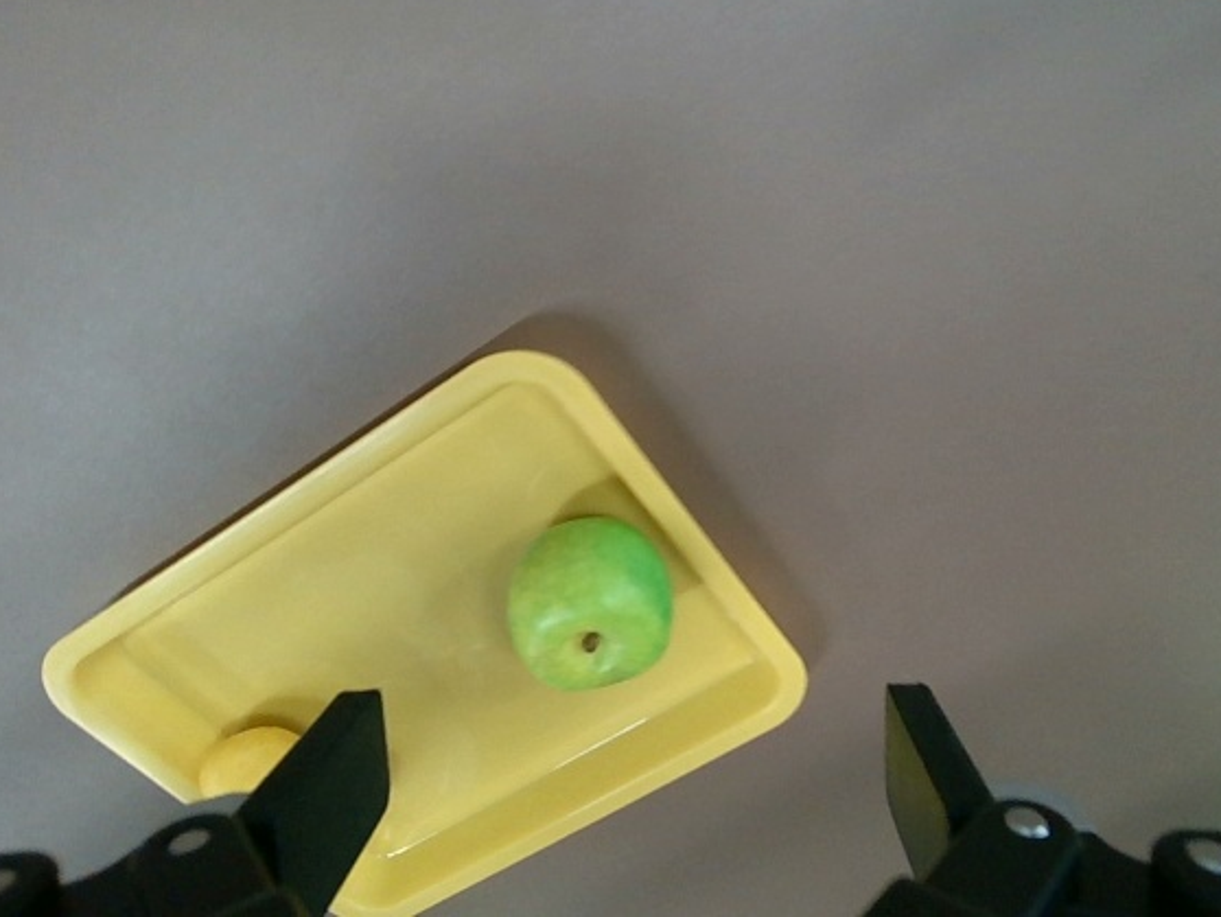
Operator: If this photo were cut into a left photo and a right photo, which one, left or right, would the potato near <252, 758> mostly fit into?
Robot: left
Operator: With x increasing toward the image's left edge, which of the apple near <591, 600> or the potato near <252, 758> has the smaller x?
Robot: the apple
